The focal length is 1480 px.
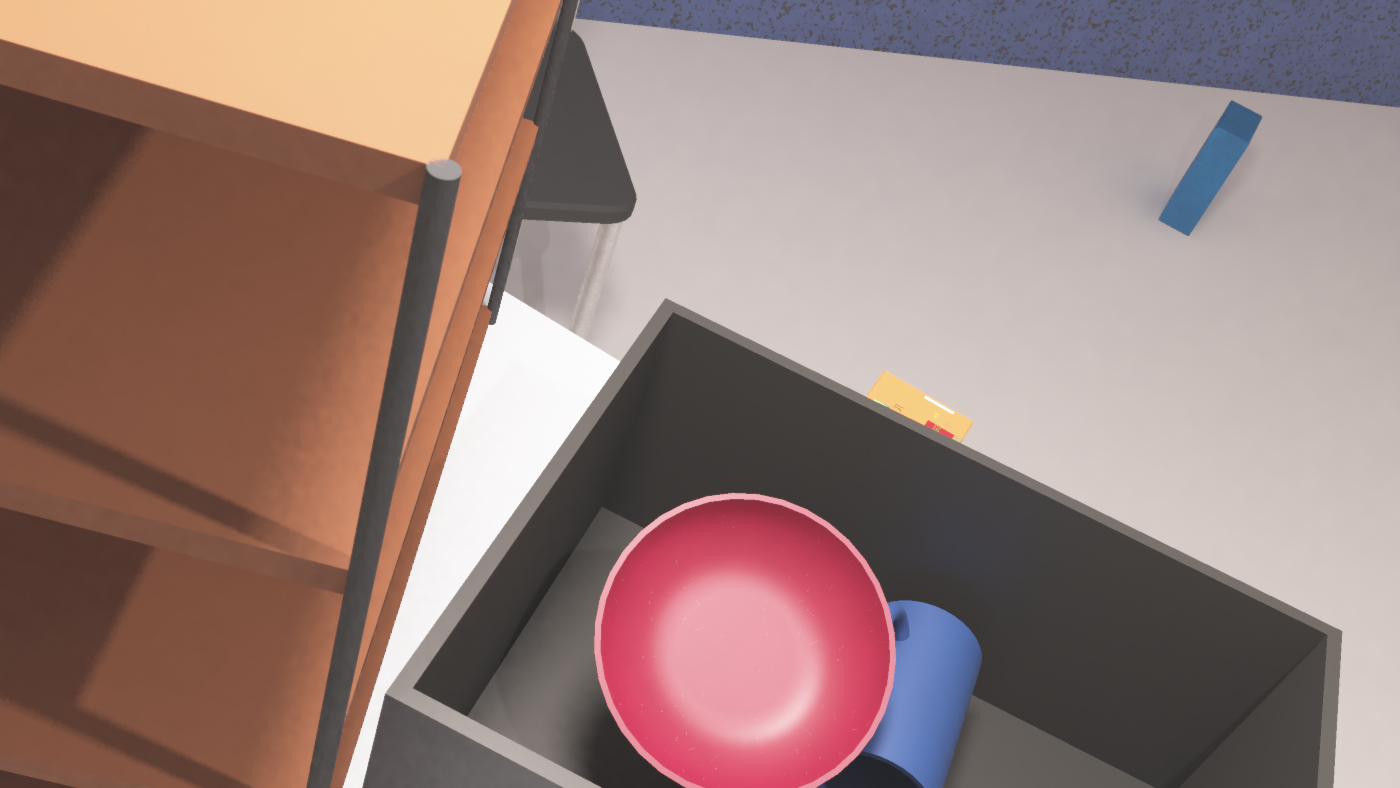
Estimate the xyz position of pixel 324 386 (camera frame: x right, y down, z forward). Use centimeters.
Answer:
(-12.5, -0.2, 49.5)

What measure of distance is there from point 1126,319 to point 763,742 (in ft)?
7.395

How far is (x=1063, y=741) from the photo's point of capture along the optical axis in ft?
2.932

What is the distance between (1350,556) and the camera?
2.535m

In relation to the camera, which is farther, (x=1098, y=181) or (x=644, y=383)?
(x=1098, y=181)

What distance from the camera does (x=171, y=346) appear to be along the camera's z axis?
1.602 ft

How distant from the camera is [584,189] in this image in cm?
188.2

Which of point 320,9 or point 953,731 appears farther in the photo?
point 953,731

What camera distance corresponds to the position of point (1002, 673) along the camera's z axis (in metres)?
0.879

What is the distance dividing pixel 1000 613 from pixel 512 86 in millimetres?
417

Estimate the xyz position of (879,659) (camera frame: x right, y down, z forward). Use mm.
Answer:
(92, 136, 760)

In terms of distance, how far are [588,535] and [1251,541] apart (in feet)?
6.166

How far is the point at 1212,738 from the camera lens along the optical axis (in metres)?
0.848

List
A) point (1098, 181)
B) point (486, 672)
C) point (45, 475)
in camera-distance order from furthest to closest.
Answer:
point (1098, 181), point (486, 672), point (45, 475)

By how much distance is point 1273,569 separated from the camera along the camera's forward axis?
2.455 metres

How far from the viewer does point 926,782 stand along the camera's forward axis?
0.764 meters

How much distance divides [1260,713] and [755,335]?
1.723 m
